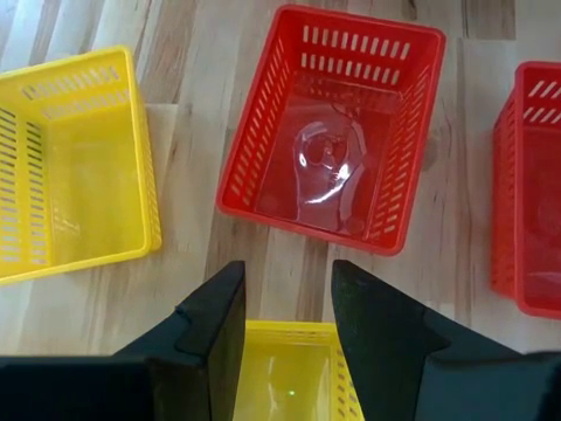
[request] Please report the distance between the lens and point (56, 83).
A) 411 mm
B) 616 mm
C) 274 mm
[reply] C)
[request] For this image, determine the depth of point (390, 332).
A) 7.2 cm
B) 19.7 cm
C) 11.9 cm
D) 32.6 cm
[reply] A)
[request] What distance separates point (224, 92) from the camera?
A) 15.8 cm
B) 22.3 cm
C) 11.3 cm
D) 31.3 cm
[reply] D)
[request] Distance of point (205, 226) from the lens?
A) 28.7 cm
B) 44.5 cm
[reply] A)
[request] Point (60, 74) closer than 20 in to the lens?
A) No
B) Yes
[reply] B)
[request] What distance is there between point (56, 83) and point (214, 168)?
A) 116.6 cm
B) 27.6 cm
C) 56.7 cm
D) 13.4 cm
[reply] D)
